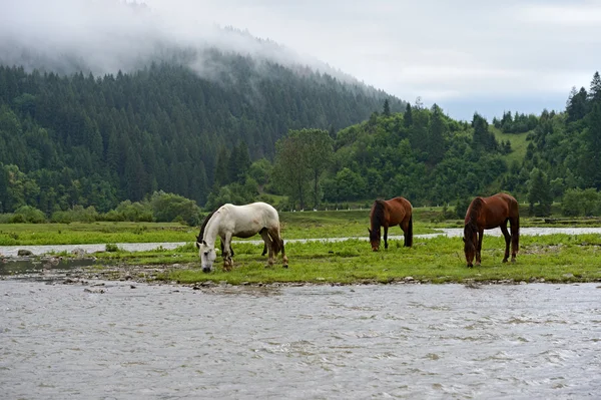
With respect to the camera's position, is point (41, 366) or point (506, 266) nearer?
point (41, 366)

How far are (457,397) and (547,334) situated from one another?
4885 mm

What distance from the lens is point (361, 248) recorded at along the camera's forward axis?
122 feet

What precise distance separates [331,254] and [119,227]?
151 ft

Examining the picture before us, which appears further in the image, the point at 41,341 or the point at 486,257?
the point at 486,257

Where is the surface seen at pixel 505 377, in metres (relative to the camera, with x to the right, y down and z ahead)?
(3.46, 2.99, 11.93)

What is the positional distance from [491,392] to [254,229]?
58.0ft

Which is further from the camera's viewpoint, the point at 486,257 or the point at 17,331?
the point at 486,257

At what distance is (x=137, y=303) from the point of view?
2058cm

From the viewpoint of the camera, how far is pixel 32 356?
1403 centimetres

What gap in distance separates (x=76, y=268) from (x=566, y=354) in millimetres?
24298

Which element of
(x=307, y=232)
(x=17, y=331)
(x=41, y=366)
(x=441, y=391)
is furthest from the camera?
(x=307, y=232)

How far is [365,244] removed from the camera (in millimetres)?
40250

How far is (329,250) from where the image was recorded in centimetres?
3625

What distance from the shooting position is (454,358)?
13.3 metres

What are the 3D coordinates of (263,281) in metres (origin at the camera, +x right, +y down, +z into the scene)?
(-1.28, 2.84, 24.75)

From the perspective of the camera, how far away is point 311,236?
190 feet

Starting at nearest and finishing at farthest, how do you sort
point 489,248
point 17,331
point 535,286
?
point 17,331 → point 535,286 → point 489,248

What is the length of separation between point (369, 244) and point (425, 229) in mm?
26915

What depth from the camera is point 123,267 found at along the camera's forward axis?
105 ft

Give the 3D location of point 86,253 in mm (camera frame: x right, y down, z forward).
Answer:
(-12424, 3084, 41062)

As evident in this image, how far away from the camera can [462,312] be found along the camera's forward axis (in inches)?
701

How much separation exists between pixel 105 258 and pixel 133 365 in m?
24.9
